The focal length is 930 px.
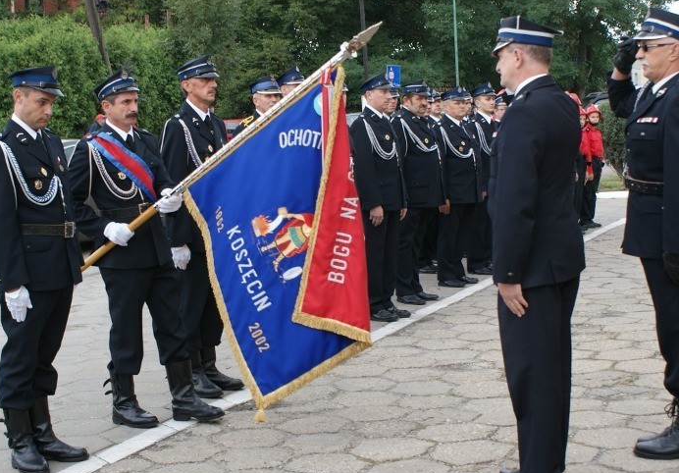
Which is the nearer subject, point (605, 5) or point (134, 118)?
point (134, 118)

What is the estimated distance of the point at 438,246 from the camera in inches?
385

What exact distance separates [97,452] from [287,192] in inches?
67.7

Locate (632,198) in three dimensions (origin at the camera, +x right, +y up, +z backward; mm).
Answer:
(1476, 190, -4648)

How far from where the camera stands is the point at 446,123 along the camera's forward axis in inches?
400

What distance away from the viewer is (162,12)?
48.0 m

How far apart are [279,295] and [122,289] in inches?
38.6

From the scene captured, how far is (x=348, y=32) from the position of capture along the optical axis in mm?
45830

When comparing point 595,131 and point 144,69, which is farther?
point 144,69

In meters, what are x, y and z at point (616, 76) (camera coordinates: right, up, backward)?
(1.49, 0.86, -4.96)

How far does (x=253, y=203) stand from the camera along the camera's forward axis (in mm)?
5008

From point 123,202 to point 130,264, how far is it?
375 millimetres

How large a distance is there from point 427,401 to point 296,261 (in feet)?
4.28

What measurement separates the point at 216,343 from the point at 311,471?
180cm

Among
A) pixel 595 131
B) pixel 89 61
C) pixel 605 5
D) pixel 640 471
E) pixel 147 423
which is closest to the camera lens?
pixel 640 471

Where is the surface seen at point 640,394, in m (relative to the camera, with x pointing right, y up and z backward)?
(1.77, -0.93, -5.44)

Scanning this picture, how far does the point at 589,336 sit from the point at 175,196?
11.6 ft

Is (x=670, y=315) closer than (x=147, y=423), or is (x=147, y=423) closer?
(x=670, y=315)

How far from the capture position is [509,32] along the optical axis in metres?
3.95

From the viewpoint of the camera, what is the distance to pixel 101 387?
6299 millimetres

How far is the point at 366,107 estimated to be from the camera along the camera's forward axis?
849 cm

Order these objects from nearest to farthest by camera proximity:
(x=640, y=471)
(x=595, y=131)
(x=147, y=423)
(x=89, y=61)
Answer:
(x=640, y=471) < (x=147, y=423) < (x=595, y=131) < (x=89, y=61)

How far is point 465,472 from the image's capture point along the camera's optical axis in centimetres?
439
